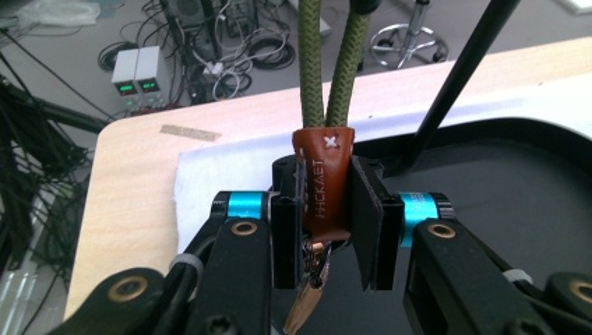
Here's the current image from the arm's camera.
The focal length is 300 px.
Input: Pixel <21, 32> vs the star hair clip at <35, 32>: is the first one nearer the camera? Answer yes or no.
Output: star hair clip not found
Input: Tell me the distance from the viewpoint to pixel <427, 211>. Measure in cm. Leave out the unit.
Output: 7.6
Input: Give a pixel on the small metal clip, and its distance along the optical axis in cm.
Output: <307, 299>, 10.2 centimeters
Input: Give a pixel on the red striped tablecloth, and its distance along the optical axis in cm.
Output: can't see any red striped tablecloth
